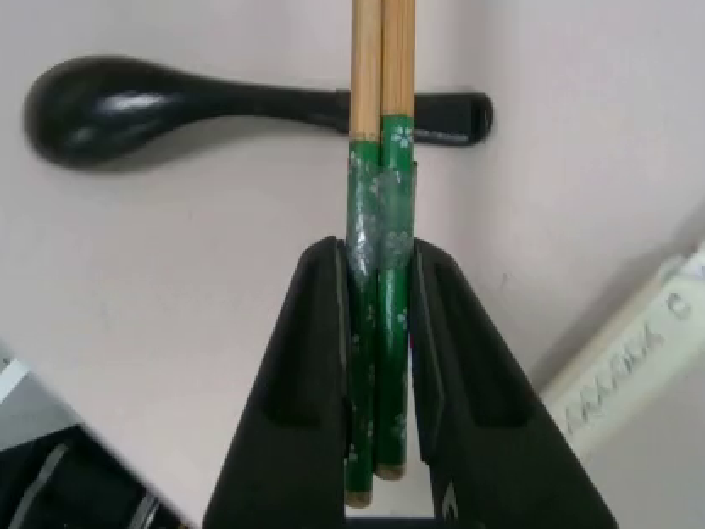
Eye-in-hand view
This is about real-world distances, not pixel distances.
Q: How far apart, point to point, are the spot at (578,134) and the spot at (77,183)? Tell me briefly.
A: Around 7.8 inches.
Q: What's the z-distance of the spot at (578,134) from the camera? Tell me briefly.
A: About 8.8 inches from the camera.
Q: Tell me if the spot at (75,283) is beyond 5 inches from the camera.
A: Yes
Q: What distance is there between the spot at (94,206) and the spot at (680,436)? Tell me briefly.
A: It comes to 9.4 inches.
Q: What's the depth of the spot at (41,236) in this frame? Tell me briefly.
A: About 8.0 inches from the camera.
